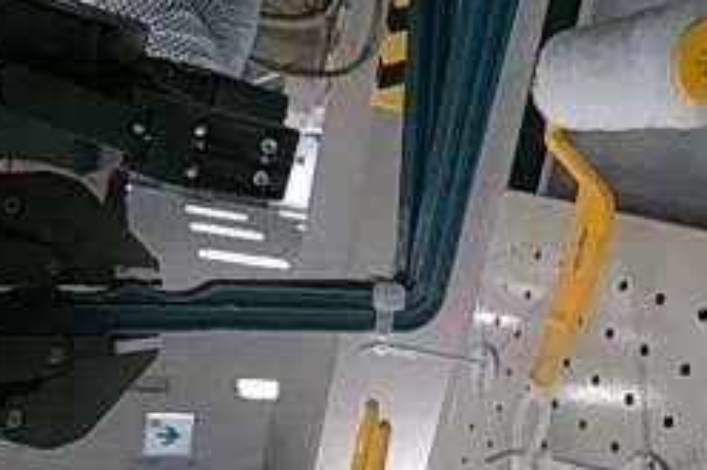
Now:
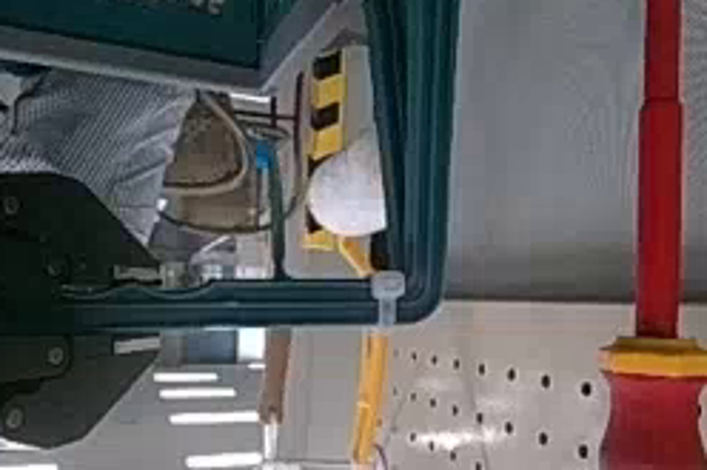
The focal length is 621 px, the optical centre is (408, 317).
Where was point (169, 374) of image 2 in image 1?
[200, 208]
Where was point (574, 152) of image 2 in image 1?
out of view
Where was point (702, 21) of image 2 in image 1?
out of view
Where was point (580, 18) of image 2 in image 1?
out of view
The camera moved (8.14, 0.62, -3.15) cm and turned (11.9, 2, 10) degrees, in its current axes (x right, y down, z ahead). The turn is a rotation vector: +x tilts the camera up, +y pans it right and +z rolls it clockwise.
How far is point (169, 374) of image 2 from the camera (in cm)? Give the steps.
In image 1: (200, 208)
Lens distortion: small
Without the rotation = (200, 208) rotated by (-11.9, -2, -10) degrees = (173, 377)
Disparity in x = 173 - 169 = 4 px, too small to triangulate
Depth by eye ~ 364.4 cm
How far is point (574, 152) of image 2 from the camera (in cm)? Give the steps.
In image 1: out of view, so can't triangulate
Depth by eye ~ 34.3 cm
